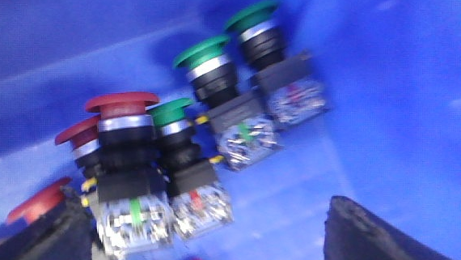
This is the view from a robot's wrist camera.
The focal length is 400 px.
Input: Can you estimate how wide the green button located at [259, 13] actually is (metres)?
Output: 0.011 m.
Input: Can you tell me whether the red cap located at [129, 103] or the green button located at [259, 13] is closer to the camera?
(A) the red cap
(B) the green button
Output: A
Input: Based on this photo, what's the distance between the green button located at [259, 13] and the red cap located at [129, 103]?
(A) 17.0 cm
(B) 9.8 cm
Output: B
